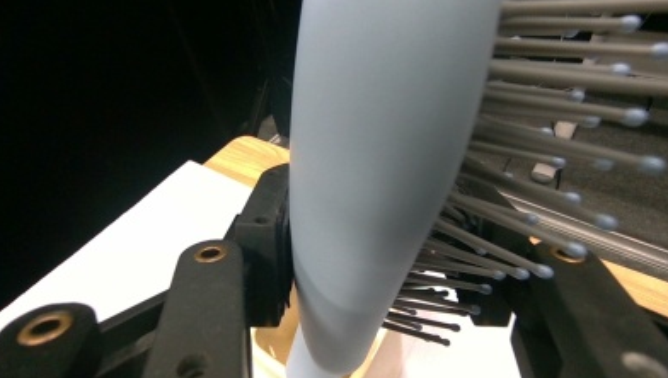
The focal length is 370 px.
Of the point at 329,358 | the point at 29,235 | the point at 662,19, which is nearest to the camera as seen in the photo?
the point at 329,358

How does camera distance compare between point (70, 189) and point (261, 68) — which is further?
point (261, 68)

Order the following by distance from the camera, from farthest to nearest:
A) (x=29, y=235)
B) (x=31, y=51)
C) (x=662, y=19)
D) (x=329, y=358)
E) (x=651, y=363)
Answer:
(x=662, y=19) > (x=29, y=235) > (x=31, y=51) > (x=329, y=358) > (x=651, y=363)

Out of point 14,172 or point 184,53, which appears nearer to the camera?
point 14,172

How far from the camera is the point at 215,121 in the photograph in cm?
141.0

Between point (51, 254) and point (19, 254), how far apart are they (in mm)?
77

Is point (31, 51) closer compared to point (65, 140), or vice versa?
point (31, 51)

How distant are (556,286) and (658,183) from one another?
155.8 centimetres

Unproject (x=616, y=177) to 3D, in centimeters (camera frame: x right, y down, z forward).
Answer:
(97.1, -3.8, 125.6)

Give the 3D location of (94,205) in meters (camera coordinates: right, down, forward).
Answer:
(-0.704, 0.047, 1.090)

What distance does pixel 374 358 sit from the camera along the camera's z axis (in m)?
0.209

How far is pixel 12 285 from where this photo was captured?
96.9 centimetres

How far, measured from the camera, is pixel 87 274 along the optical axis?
0.423 metres

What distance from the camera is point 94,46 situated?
38.04 inches

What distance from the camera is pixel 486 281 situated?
8.2 cm

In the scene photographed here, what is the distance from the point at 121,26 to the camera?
1010 mm

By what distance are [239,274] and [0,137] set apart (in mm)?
1095

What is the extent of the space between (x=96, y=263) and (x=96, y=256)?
1.1 cm

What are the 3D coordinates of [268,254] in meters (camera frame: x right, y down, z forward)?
(-0.014, 0.014, 0.078)

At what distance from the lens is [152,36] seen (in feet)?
3.588

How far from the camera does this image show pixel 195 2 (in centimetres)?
118.4

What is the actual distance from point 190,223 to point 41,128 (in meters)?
0.742

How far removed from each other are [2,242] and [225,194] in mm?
816
